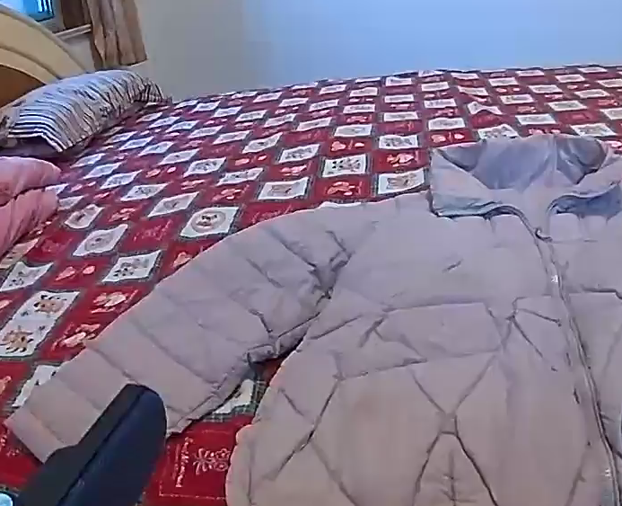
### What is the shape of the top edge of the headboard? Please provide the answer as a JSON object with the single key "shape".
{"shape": "curved"}

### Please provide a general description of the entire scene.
The photo shows a bedroom in which a pale, quilted jacket lies spread out on a bed covered with a red and white patterned spread. A striped pillow and some pink bedding rest on the left side of the bed, near a wooden headboard. Part of a window with a curtain is visible in the upper left, and a dark gripper part extends into the lower left corner.

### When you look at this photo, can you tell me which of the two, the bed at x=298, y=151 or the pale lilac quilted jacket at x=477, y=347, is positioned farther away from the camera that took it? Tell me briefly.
The bed, it's more distant.

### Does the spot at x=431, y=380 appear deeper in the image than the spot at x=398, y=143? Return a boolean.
False

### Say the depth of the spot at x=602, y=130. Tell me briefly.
Roughly 37.6in.

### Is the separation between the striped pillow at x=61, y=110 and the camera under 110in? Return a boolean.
True

